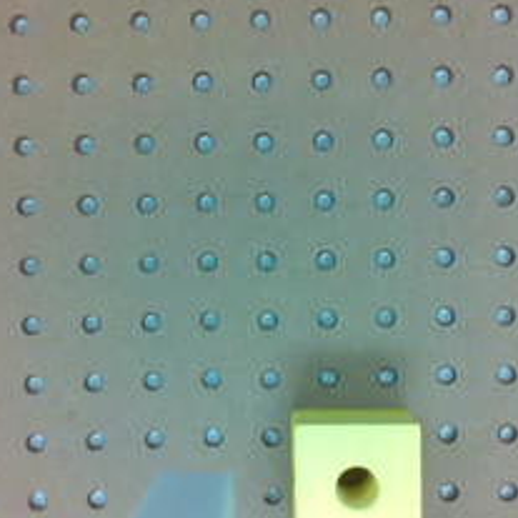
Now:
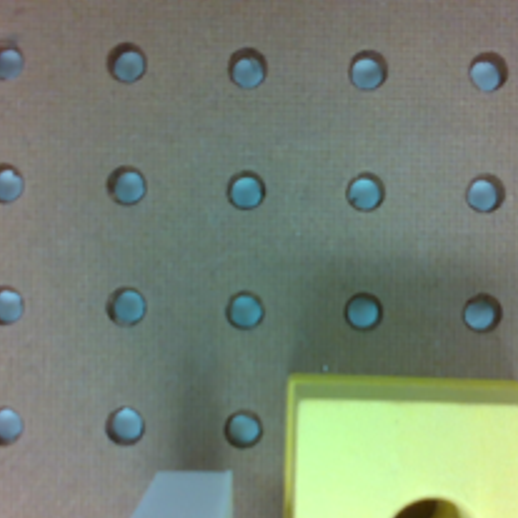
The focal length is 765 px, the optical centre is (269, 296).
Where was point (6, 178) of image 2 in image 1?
[151, 319]
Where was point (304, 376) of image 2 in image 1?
[299, 411]
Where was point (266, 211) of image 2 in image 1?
[278, 330]
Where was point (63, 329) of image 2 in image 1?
[181, 391]
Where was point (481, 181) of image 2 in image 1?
[384, 310]
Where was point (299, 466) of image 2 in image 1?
[296, 455]
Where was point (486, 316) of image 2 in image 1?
[390, 377]
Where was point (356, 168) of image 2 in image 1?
[322, 308]
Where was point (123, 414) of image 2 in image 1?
[211, 431]
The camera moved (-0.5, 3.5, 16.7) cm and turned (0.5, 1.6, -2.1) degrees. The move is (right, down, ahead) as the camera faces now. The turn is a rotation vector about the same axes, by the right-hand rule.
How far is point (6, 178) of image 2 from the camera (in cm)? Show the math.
Match in image 1: (151, 319)
Lens distortion: small
With the camera's turn undone = (151, 319) rotated by (-0.5, -1.6, 2.1) degrees = (128, 321)
Parallax in y = 321 - 178 = 143 px
Pixels from centre = 321 - 296 = 25 px
Depth = (focal length * move down - pixels from centre * move ahead) / parallax = (765 * 3.5 - 25 * 16.7) / 143 = (2677.5 - 417.5) / 143 = 2260 / 143 = 15.8 cm
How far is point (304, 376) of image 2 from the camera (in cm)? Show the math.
Match in image 1: (299, 411)
Lens distortion: small
With the camera's turn undone = (299, 411) rotated by (-0.5, -1.6, 2.1) degrees = (273, 418)
Parallax in y = 418 - 376 = 42 px
Pixels from centre = 418 - 296 = 122 px
Depth = (focal length * move down - pixels from centre * move ahead) / parallax = (765 * 3.5 - 122 * 16.7) / 42 = (2677.5 - 2037.4) / 42 = 640.1 / 42 = 15.2 cm
